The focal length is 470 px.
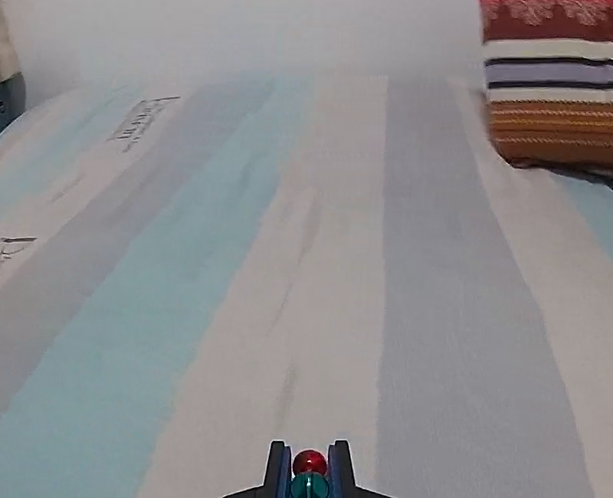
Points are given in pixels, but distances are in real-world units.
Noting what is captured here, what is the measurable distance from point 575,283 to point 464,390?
21.9 centimetres

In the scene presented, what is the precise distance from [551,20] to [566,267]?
0.480 m

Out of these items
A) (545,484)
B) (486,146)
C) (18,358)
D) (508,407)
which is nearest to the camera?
(545,484)

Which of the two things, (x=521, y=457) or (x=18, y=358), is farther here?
(x=18, y=358)

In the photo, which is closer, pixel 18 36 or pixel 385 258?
pixel 385 258

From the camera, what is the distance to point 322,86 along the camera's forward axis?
3.446 ft

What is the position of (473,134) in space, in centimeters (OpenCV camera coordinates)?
(30.7, -22.4, 83.0)

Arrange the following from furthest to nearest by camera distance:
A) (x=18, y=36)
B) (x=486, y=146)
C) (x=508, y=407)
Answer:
(x=18, y=36) > (x=486, y=146) > (x=508, y=407)

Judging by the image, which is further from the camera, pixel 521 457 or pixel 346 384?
pixel 346 384

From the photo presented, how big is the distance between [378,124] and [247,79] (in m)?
0.442

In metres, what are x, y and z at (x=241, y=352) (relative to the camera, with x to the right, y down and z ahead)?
(-0.053, 0.082, 0.373)

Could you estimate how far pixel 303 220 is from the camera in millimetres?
578

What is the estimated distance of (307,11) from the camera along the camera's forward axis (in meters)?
1.076

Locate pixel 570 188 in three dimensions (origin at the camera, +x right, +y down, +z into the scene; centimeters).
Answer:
(41.4, -11.4, 66.6)

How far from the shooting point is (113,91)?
3.774 feet

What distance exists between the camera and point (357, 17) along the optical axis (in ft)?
3.512

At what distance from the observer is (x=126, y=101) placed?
109.2 cm

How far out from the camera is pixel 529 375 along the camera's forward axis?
13.09 inches

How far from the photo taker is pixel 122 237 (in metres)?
0.569

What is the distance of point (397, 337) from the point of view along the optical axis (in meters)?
0.379

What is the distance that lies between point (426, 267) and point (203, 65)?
94.6 centimetres

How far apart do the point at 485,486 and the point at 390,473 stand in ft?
0.205

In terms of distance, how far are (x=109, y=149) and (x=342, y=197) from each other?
52.7 centimetres
